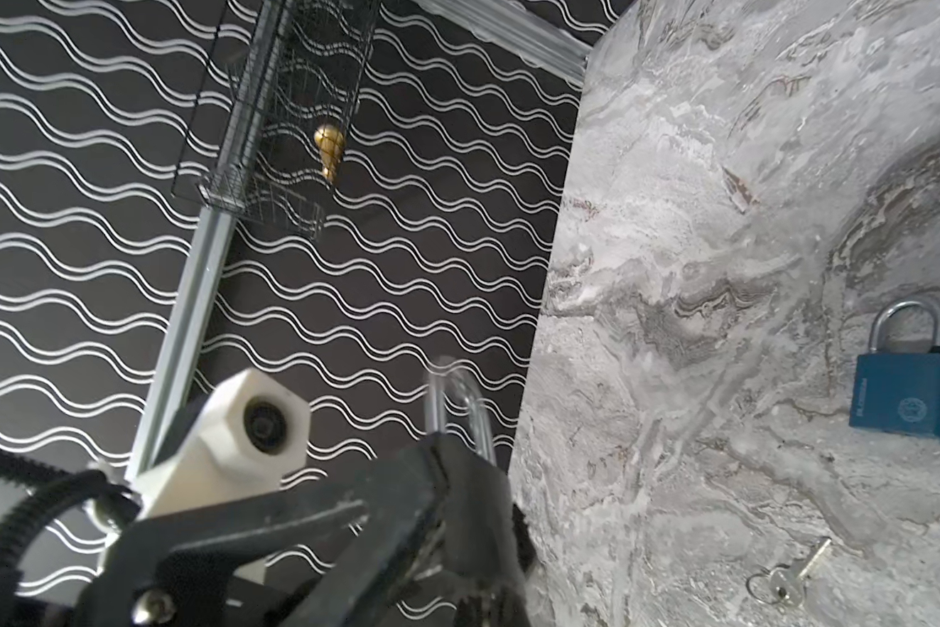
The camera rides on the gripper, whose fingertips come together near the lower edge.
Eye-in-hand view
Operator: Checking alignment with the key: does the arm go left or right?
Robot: right
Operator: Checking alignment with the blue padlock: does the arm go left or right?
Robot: right
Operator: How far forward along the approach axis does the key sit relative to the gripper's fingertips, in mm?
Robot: 113 millimetres
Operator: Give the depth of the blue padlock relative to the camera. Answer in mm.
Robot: 215 millimetres
